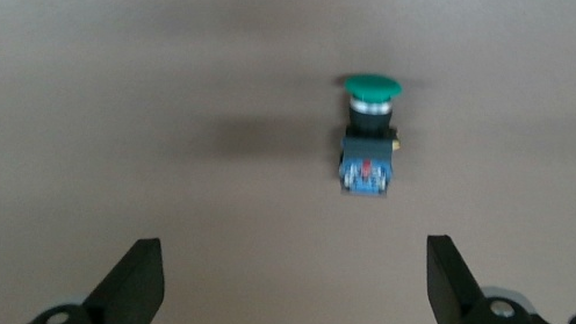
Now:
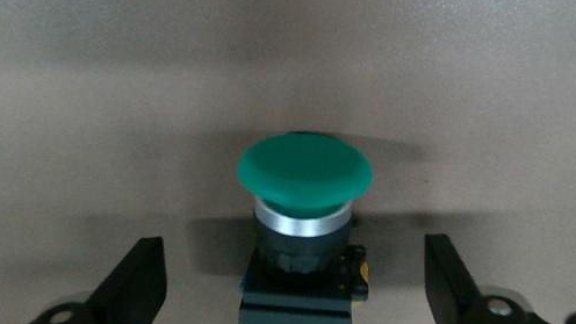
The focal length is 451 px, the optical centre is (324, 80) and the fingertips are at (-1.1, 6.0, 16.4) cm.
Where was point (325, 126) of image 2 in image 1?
[378, 70]
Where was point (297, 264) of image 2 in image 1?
[368, 128]
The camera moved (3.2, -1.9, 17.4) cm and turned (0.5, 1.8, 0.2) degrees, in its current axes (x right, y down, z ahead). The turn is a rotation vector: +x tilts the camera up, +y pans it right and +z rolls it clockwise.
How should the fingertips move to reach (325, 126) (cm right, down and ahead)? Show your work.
In image 1: (378, 70)
Lens distortion: small
Corrected for the turn = (378, 70) rotated by (-0.5, -1.8, -0.2) degrees = (364, 74)
Shift in y = 74 - 126 = -52 px
Pixels from centre = 74 - 80 = -6 px
Depth = (focal length · move down - pixels from centre · move ahead) / shift = (451 · (-1.9) - (-6) · 17.4) / (-52) = (-856.9 - (-104.4)) / (-52) = -752.5 / (-52) = 14.5 cm
Right of the camera = (x - centre x) · depth / focal length = (325 - 324) · 14.5 / 451 = 0.0 cm
Down from the camera = (y - centre y) · depth / focal length = (126 - 80) · 14.5 / 451 = 1.5 cm
Offset = (right, down, depth) - fingertips = (0.0, 1.5, 14.5) - (-1.1, 6.0, 16.4) = (1.1, -4.5, -1.9) cm
Between the fingers? no
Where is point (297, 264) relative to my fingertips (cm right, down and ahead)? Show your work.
In image 1: (368, 128)
Lens distortion: small
Corrected for the turn = (368, 128) rotated by (-0.5, -1.8, -0.2) degrees = (354, 132)
Shift in y = 132 - 264 = -132 px
Pixels from centre = 132 - 80 = 52 px
Depth = (focal length · move down - pixels from centre · move ahead) / shift = (451 · (-1.9) - 52 · 17.4) / (-132) = (-856.9 - 904.8) / (-132) = -1761.7 / (-132) = 13.3 cm
Right of the camera = (x - centre x) · depth / focal length = (297 - 324) · 13.3 / 451 = -0.8 cm
Down from the camera = (y - centre y) · depth / focal length = (264 - 80) · 13.3 / 451 = 5.4 cm
Offset = (right, down, depth) - fingertips = (-0.8, 5.4, 13.3) - (-1.1, 6.0, 16.4) = (0.3, -0.6, -3.1) cm
Between the fingers? maybe
